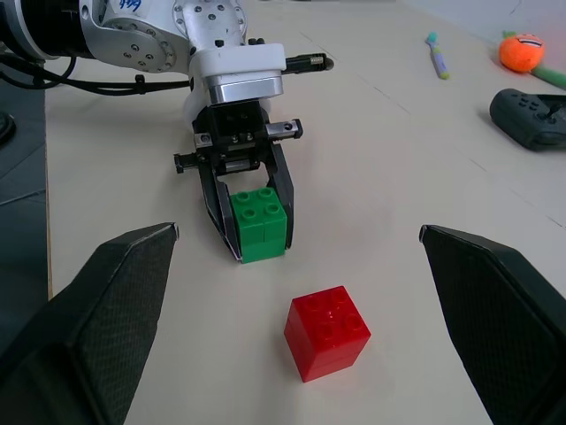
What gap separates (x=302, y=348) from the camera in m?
0.179

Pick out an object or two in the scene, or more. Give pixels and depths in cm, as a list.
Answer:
- red cube (325, 333): 16.8 cm
- green cube (260, 220): 21.8 cm

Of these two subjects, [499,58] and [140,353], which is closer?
[140,353]

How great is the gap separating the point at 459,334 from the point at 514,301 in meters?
0.021

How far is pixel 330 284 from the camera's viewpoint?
23.2 cm

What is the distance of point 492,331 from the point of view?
0.069 m

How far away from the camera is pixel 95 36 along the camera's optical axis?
0.816 feet

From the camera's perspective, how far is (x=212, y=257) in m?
0.236

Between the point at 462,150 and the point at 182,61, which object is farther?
the point at 462,150

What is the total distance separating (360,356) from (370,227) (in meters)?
0.107

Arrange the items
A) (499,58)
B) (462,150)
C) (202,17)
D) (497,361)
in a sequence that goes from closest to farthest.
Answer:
(497,361)
(202,17)
(462,150)
(499,58)

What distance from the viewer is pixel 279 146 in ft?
0.833

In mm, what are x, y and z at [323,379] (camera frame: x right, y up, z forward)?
(23, -91, 187)

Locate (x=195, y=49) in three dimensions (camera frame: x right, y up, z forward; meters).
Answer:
(-0.058, 0.111, 0.242)

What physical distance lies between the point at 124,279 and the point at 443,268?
0.075 metres

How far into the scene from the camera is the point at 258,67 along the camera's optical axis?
19.1cm

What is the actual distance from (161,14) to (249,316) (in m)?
0.213

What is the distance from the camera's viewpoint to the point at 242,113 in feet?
0.784
